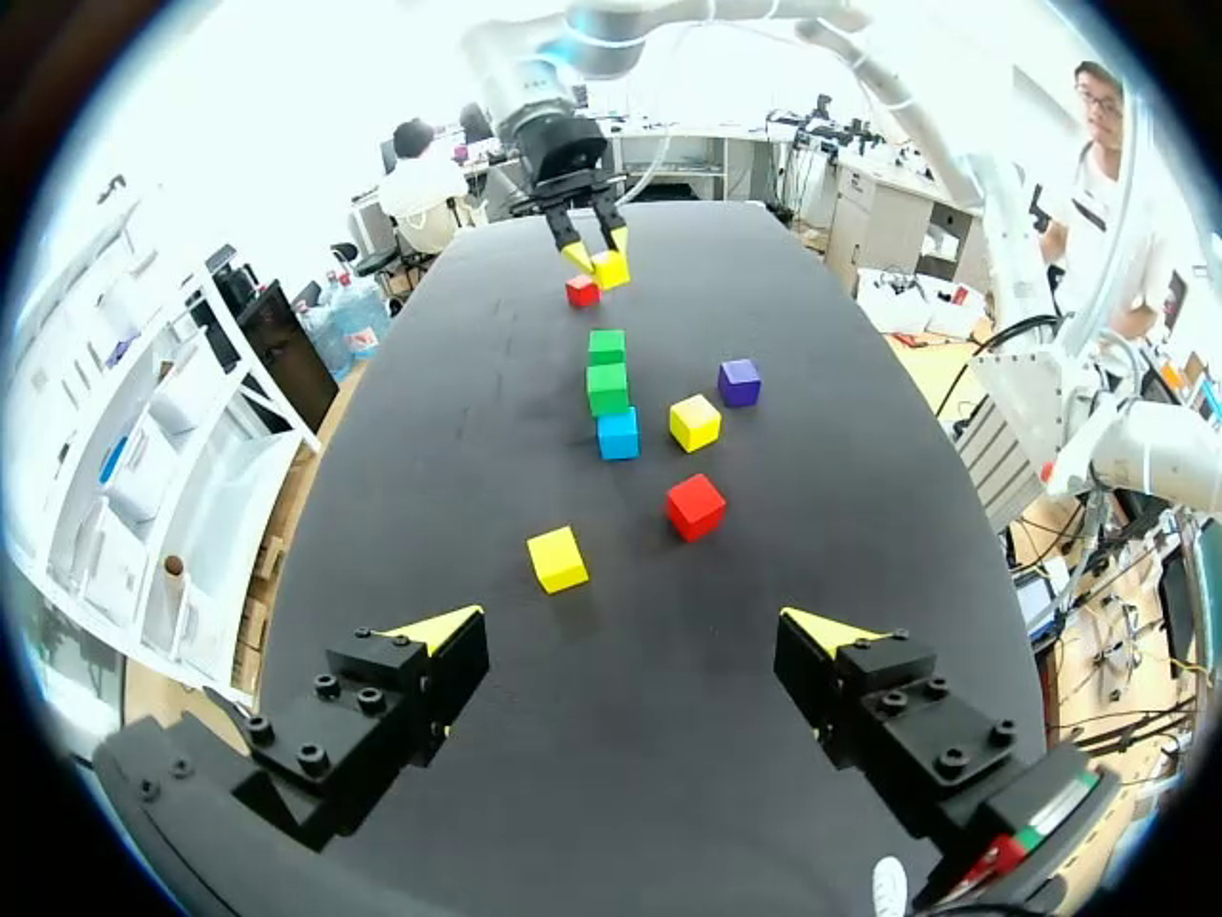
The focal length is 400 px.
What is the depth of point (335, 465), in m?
0.351
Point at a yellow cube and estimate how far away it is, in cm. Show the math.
Location: (558, 562)
Edges: (547, 534), (566, 586)
Apparent span = √((566 − 547)² + (586 − 534)²) = 55 px
True span ≈ 3.7 cm
Depth = focal length × true span ÷ apparent span = 400 × 3.7 ÷ 55 = 26.9 cm
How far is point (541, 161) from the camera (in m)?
0.286
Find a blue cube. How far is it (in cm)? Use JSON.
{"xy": [617, 428], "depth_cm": 31.2}
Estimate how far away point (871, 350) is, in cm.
40.9
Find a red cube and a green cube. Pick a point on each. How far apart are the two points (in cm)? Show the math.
Red cube: pixel (694, 501), depth ≈ 27.0 cm
Green cube: pixel (604, 381), depth ≈ 30.5 cm
Offset across the image ≈ 11.0 cm
Depth offset = 30.5 − 27.0 = 3.5 cm
Total distance = √(offset across the image² + depth offset²) = √(11.0² + 3.5²) = 11.5 cm
